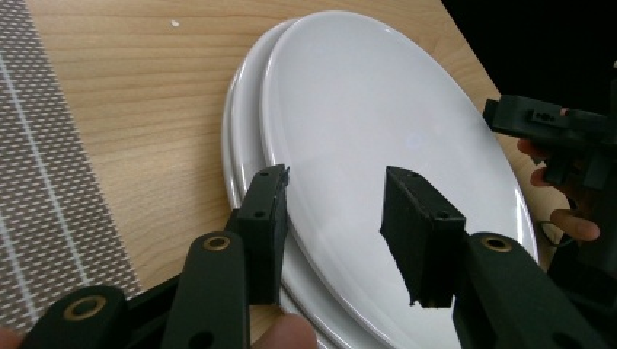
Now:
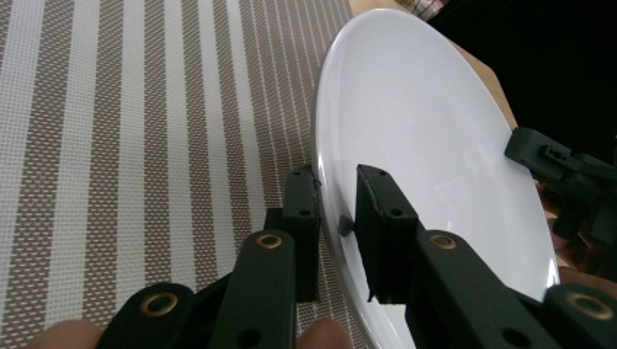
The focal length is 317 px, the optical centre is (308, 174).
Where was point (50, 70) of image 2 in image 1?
out of view
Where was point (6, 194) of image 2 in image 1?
out of view
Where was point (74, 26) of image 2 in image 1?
out of view
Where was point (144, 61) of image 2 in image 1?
out of view
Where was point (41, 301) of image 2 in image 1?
out of view
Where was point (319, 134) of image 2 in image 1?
moved
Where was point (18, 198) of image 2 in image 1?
out of view
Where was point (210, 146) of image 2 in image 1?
out of view
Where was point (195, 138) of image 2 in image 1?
out of view
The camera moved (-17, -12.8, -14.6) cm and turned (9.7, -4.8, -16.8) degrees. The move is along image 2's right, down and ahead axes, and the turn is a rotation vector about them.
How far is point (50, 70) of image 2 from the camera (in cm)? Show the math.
In image 1: out of view, so can't triangulate
Depth by eye ~ 14.8 cm
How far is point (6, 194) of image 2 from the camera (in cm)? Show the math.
In image 1: out of view, so can't triangulate
Depth by eye ~ 12.3 cm
